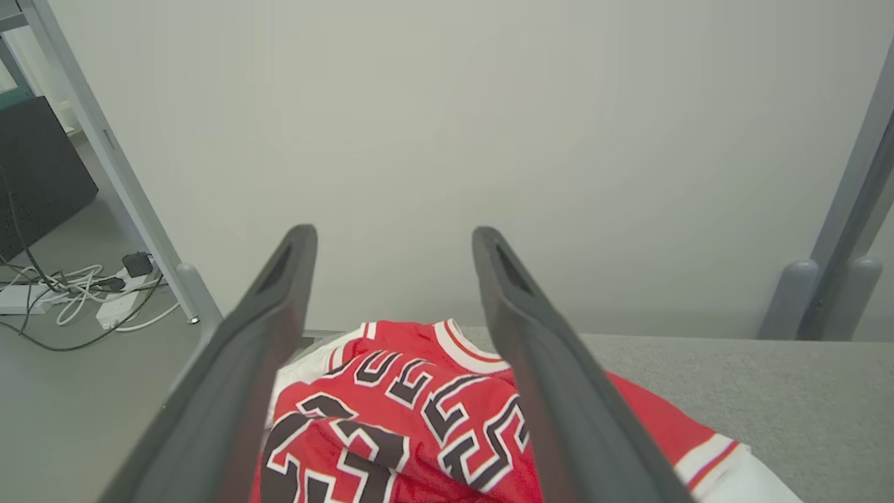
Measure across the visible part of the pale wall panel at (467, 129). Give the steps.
Physical size ≈ 103.0 cm
Endpoints: (114, 129), (857, 129)
Size in pixels = 857 - 114 = 743 px
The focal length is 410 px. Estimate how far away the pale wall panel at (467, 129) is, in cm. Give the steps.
Distance = focal length * physical size / size in pixels = 410 * 103.0 / 743 = 56.8 cm
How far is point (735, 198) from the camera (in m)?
0.508
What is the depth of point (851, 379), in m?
0.289
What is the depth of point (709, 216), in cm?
52.7
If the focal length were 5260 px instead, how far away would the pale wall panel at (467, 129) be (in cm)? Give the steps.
Distance = focal length * physical size / size in pixels = 5260 * 103.0 / 743 = 729.2 cm
